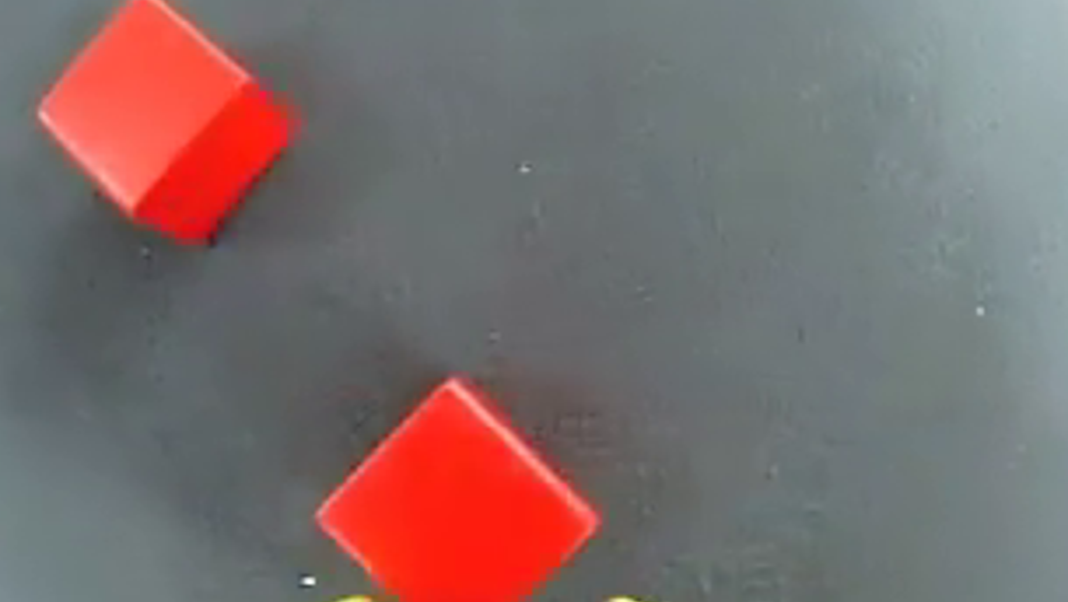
### Set the gripper width for the smooth red cube at pixel (449,516): how wide is it?
3.0 centimetres

### what depth is the smooth red cube at pixel (449,516) at
10.2 centimetres

